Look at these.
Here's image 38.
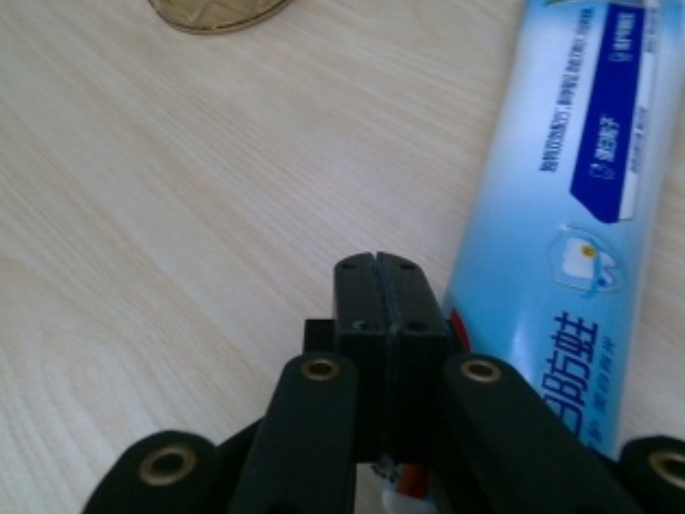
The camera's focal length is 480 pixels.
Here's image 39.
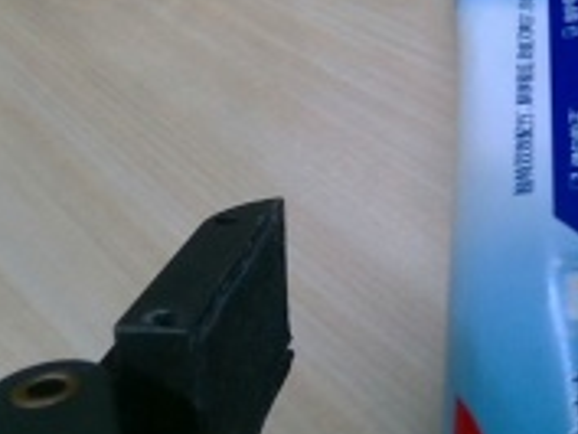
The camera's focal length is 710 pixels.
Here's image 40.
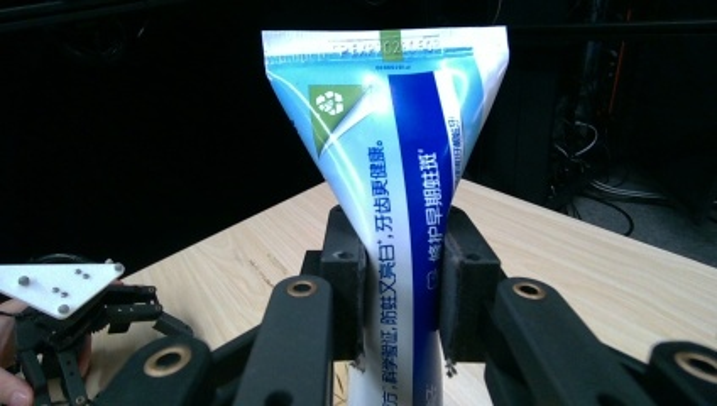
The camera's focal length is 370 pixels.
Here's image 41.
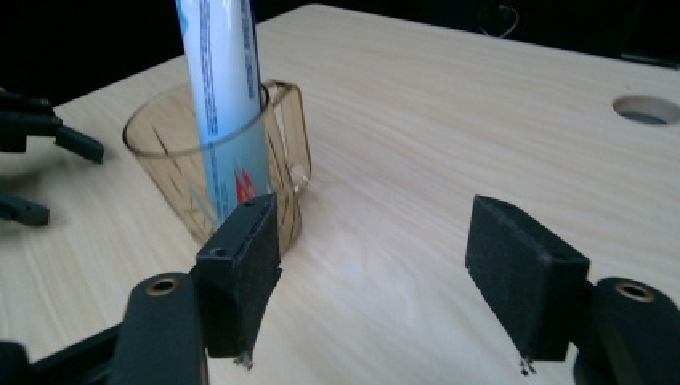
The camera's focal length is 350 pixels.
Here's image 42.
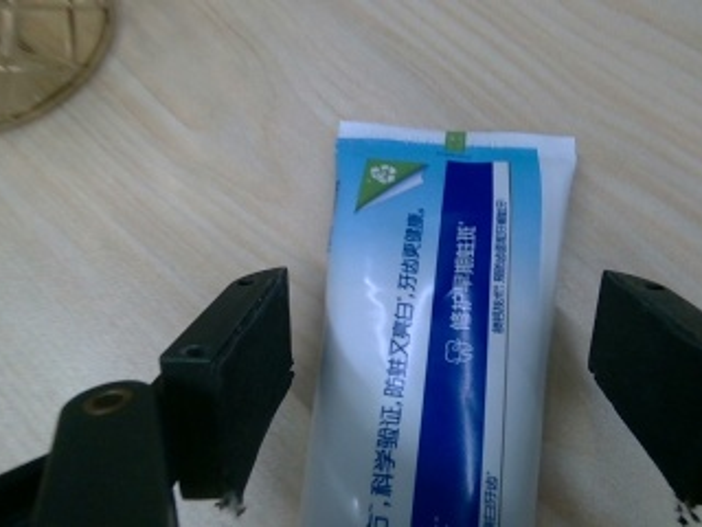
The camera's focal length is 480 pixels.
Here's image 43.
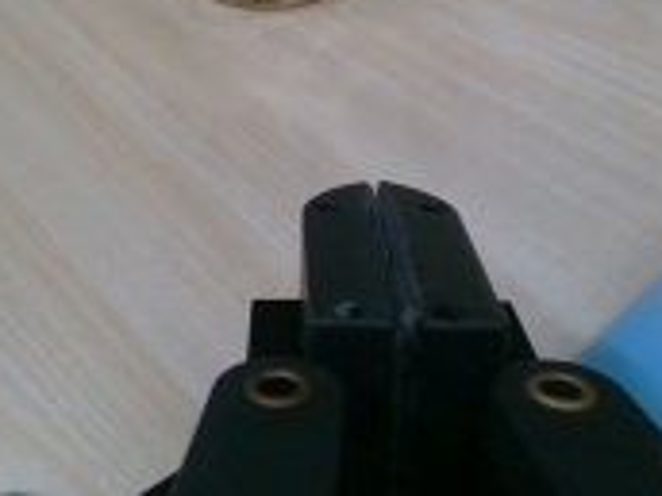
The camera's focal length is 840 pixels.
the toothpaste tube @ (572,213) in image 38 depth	0.116m
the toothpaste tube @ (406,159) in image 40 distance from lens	0.081m
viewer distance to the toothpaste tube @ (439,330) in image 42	0.090m
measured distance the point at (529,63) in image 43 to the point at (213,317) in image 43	0.092m
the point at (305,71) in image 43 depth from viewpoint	0.202m
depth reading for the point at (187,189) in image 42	0.127m
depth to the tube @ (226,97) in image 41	0.178m
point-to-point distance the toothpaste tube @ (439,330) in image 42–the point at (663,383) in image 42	0.038m
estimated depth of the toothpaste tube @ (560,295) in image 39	0.119m
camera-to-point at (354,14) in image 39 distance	0.207m
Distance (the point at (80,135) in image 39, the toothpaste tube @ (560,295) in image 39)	0.138m
